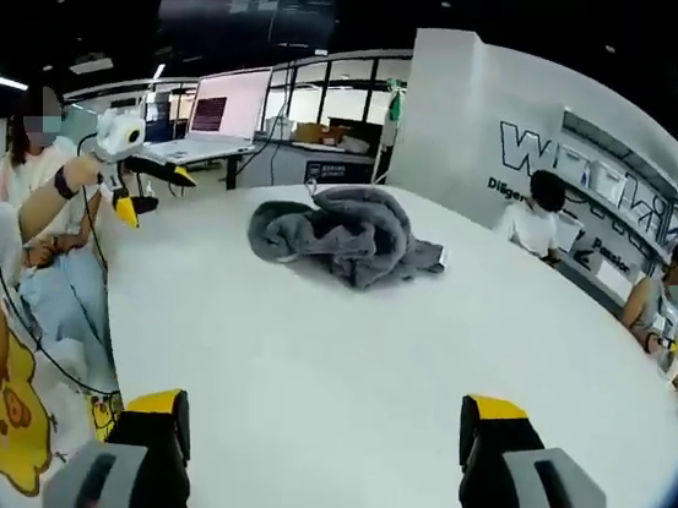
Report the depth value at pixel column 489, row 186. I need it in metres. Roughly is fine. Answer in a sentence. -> From where the picture was taken, pixel column 489, row 186 is about 2.51 m away.
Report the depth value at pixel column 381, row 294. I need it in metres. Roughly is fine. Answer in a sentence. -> From where the picture was taken, pixel column 381, row 294 is about 0.38 m away.
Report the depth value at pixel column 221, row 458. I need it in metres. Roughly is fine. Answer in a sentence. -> From where the picture was taken, pixel column 221, row 458 is about 0.13 m away.
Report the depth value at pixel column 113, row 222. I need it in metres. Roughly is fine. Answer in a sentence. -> From where the picture was taken, pixel column 113, row 222 is about 0.41 m away.
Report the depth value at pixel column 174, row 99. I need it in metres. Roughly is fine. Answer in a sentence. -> From where the picture was taken, pixel column 174, row 99 is about 4.36 m away.
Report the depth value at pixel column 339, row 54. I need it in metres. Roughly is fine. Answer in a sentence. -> From where the picture was taken, pixel column 339, row 54 is about 3.81 m away.
